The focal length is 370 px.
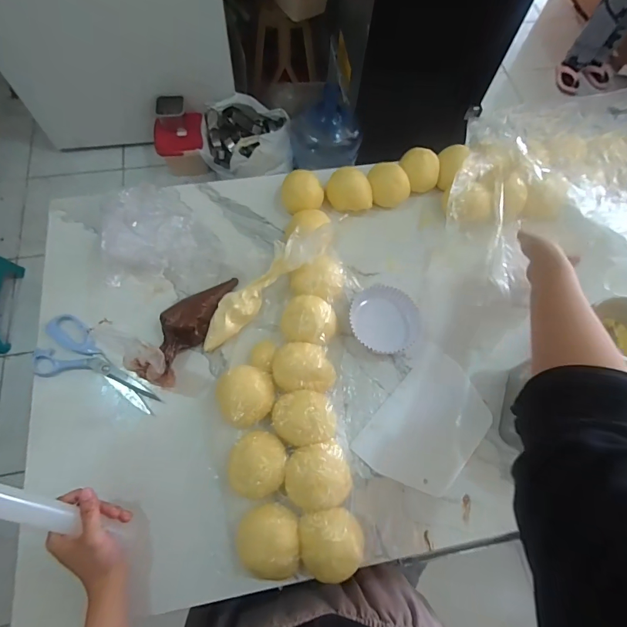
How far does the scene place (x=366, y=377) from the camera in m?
0.530

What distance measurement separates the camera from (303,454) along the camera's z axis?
451mm

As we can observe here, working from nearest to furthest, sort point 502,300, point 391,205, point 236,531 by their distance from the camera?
point 236,531, point 502,300, point 391,205

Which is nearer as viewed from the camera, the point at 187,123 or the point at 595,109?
the point at 595,109

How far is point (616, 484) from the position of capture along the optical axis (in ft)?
0.761

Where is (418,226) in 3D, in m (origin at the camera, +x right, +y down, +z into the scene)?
(0.175, -0.145, 0.621)

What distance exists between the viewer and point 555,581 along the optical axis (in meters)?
0.235

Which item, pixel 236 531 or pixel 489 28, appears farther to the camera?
pixel 489 28

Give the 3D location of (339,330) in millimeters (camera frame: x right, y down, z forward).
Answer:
(39, 25, 551)

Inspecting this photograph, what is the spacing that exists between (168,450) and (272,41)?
171.2 centimetres

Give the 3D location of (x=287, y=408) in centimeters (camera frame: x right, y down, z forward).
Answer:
(-3.2, 11.8, 46.4)

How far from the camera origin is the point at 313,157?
1417mm

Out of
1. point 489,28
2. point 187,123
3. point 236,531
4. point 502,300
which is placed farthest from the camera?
point 187,123

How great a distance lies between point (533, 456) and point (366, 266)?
365 mm

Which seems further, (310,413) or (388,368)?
(388,368)

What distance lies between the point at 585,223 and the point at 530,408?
389 mm

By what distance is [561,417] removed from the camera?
0.935 feet

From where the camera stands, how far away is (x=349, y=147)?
136.6cm

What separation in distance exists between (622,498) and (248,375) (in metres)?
0.402

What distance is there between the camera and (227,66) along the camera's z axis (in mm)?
1422

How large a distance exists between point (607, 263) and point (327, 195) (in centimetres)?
42.4

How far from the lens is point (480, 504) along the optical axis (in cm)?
47.6

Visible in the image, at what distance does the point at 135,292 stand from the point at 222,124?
3.790 ft
